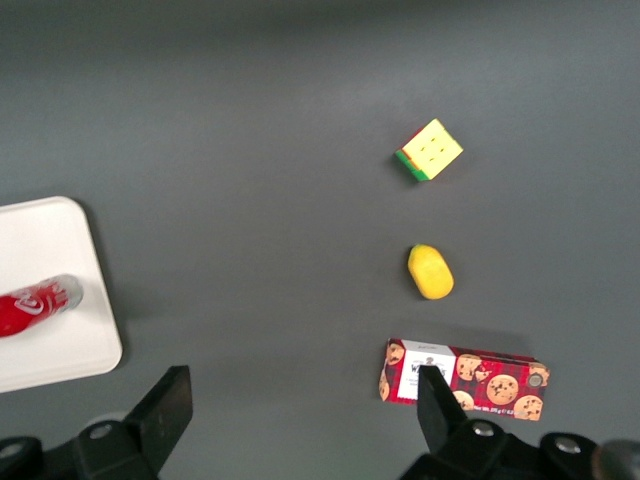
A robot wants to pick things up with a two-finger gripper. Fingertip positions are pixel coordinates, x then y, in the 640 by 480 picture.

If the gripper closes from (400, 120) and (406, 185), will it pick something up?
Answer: No

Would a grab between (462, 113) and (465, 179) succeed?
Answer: No

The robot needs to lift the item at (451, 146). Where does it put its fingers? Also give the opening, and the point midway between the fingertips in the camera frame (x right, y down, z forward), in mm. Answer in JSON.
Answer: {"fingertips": [[399, 133], [452, 168]], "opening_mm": 88, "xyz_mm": [138, -122, 525]}

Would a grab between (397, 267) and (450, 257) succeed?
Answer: Yes

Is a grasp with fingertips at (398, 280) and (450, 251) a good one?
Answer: Yes

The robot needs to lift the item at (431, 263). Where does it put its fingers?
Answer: [[405, 281], [447, 258]]

